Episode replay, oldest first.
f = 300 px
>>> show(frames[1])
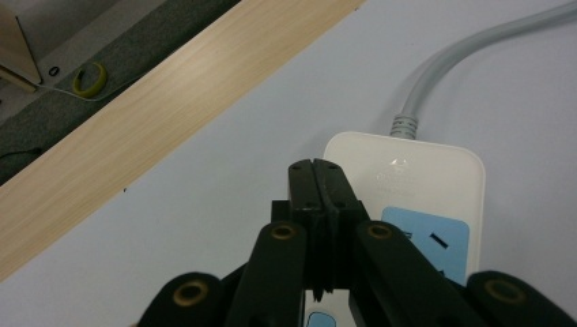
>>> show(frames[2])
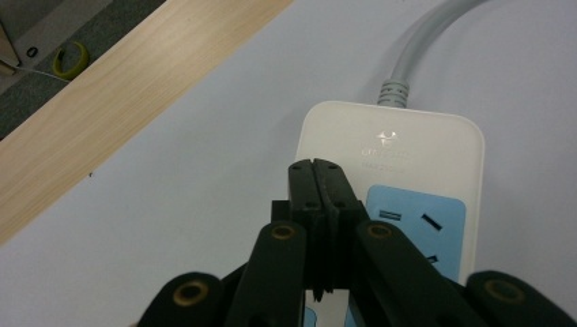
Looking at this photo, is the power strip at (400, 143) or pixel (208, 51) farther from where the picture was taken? pixel (208, 51)
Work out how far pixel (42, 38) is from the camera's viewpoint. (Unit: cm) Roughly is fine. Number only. 125
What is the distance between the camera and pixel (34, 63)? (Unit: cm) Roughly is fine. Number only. 122
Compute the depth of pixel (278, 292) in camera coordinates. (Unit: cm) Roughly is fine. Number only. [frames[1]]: 5
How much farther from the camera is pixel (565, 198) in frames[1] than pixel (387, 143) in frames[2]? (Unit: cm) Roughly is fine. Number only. 3
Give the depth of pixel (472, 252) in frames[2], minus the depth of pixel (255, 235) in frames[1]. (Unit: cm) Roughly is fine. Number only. -7
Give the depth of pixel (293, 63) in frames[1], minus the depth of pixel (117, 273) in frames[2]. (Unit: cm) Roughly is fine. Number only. 4
